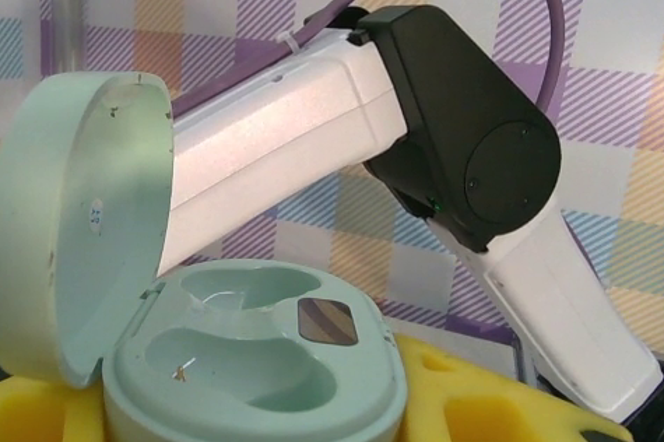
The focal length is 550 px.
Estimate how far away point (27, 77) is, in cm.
85.9
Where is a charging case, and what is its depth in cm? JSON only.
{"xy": [252, 375], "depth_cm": 6.8}
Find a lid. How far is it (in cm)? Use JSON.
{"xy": [94, 210], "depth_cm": 7.7}
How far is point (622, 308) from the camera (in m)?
0.685
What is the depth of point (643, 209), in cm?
65.6
